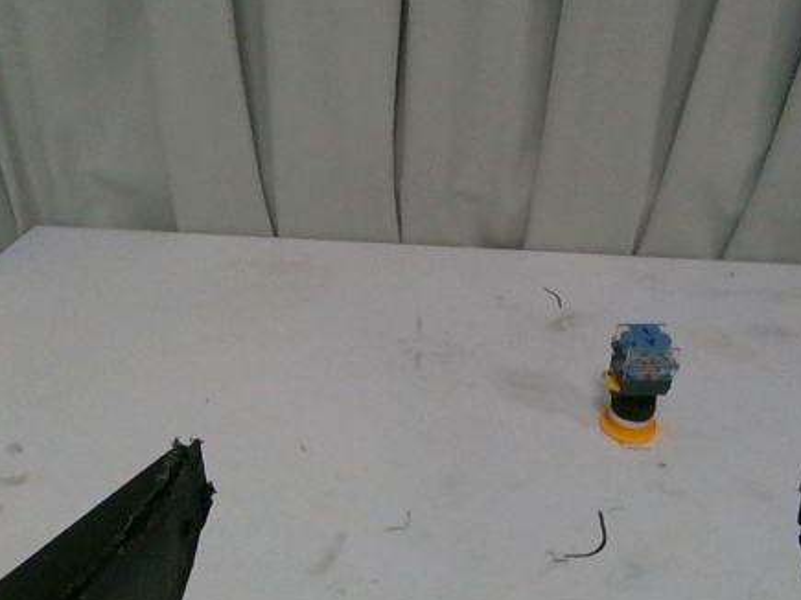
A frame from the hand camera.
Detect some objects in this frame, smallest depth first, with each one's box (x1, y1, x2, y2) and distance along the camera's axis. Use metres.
1. blue and orange toy: [600, 324, 679, 447], 0.443 m
2. black plastic part: [621, 379, 672, 398], 0.455 m
3. black plastic part: [611, 392, 657, 423], 0.466 m

